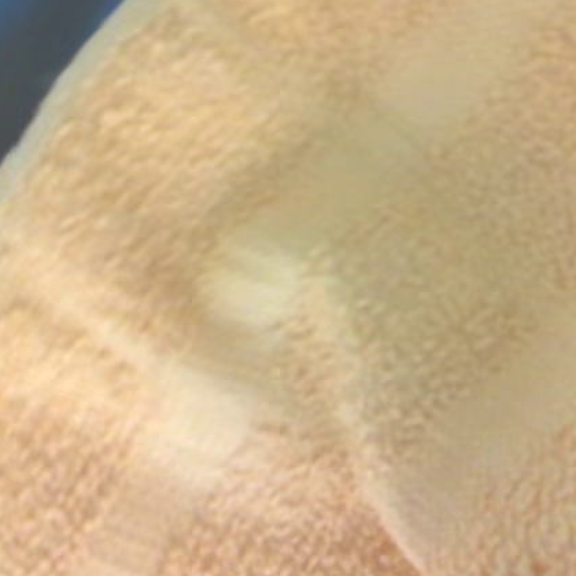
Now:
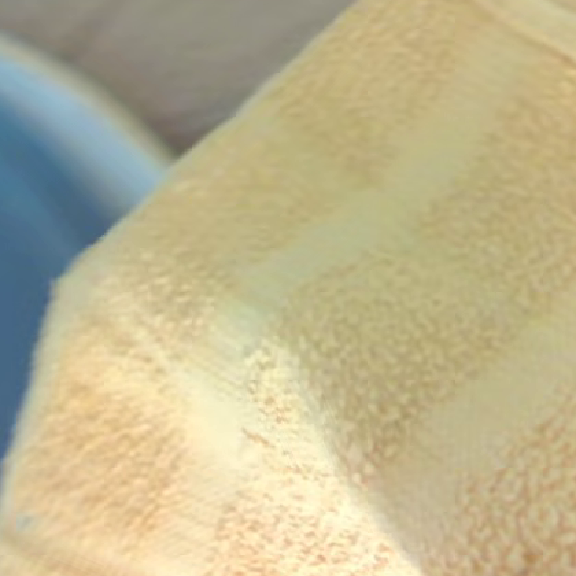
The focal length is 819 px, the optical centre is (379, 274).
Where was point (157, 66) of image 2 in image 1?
out of view
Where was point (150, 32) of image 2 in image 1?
out of view
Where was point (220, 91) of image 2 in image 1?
out of view
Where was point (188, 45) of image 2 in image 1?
out of view
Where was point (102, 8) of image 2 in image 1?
out of view
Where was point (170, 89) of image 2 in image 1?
out of view
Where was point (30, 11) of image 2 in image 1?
out of view
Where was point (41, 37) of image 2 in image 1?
out of view
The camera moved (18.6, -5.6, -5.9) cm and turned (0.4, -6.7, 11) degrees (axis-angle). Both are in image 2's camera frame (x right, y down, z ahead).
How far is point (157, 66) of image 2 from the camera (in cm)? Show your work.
Same point in image 1: out of view, so can't triangulate
Depth by eye ≈ 21.9 cm
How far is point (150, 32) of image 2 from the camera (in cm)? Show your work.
Same point in image 1: out of view, so can't triangulate
Depth by eye ≈ 21.9 cm
